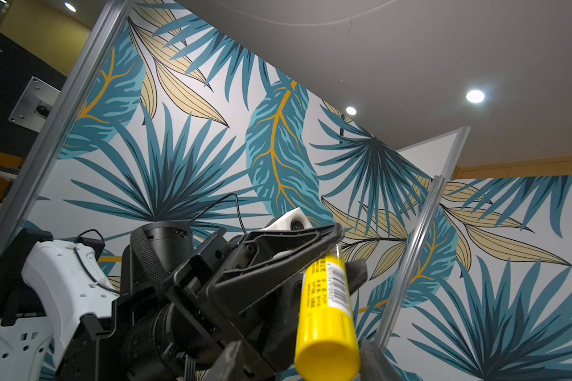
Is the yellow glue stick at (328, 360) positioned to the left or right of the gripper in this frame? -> right
